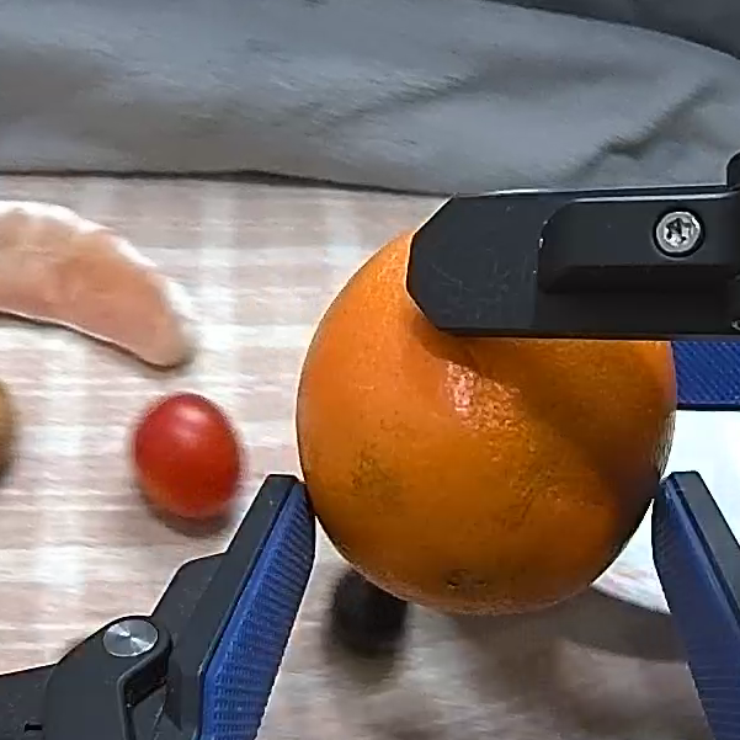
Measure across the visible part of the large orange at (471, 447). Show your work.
True size ≈ 5.7 cm
Endpoints: (300, 375), (641, 518)
Size in pixels = √((641 − 300)² + (518 − 375)²) = 370 px
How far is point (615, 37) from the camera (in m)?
0.360
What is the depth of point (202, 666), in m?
0.072
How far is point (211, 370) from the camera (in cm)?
22.8
